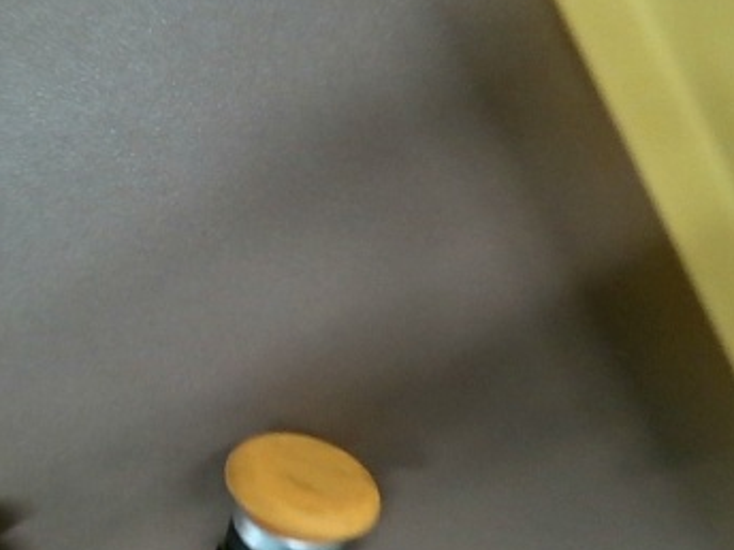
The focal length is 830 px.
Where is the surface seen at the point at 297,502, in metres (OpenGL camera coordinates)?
(-0.017, -0.054, -0.194)

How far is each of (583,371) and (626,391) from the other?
0.012 meters

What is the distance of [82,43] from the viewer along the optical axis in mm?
192

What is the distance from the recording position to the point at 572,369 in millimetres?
212

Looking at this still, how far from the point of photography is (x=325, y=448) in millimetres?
211

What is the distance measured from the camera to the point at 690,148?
16.9 cm

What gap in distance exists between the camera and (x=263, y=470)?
19.9 cm

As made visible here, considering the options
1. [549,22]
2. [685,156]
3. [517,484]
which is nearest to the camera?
[685,156]

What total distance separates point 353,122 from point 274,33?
0.090 ft

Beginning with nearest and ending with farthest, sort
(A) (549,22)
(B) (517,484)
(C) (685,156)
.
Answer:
(C) (685,156), (A) (549,22), (B) (517,484)

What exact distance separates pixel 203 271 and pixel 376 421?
0.059 m

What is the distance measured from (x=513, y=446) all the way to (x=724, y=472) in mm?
55

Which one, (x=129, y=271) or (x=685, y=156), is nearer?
(x=685, y=156)

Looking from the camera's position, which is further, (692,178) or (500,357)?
(500,357)

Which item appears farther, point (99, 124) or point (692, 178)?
point (99, 124)

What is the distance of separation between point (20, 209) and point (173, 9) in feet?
0.205

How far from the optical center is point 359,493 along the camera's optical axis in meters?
0.200

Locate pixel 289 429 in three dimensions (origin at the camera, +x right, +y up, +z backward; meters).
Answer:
(-0.021, -0.041, -0.216)

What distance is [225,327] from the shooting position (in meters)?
0.209

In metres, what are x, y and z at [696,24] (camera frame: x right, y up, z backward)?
(0.073, 0.056, -0.192)

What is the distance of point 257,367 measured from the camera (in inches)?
8.35

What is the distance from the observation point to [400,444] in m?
0.217

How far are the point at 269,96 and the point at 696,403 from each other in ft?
0.431
